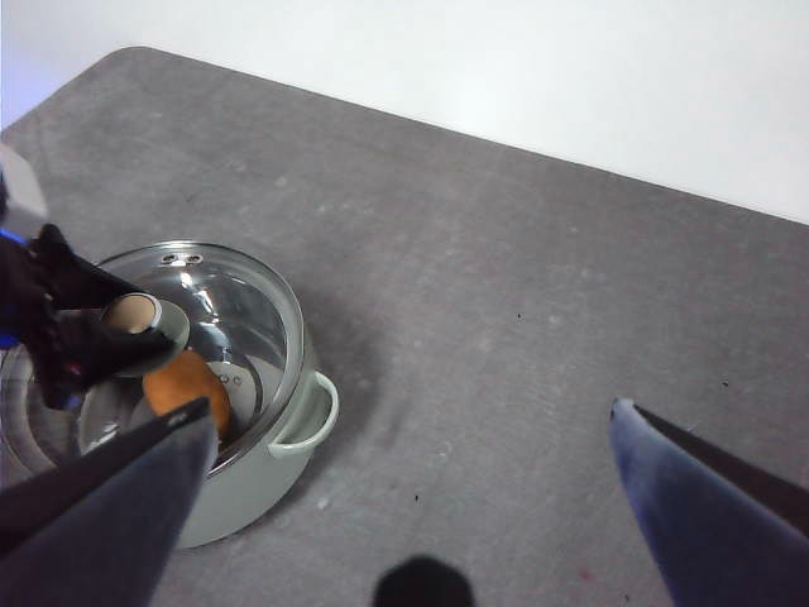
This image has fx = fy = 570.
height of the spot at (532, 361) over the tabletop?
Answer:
0.0 centimeters
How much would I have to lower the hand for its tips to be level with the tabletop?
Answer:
41.3 centimeters
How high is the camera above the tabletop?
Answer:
53.6 centimeters
